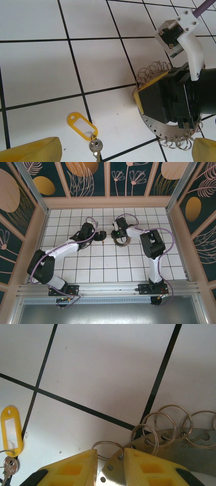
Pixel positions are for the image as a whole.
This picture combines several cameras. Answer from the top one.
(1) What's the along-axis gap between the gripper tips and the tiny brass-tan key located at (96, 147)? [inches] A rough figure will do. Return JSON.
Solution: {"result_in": 3}
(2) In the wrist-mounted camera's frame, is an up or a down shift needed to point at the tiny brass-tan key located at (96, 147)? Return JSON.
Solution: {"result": "down"}
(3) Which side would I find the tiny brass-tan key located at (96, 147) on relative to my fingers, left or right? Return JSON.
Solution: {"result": "left"}
